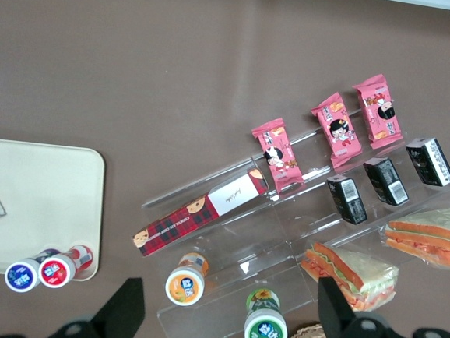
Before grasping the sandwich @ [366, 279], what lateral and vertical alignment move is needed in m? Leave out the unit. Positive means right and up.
+0.146, -0.096
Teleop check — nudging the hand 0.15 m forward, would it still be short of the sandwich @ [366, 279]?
yes
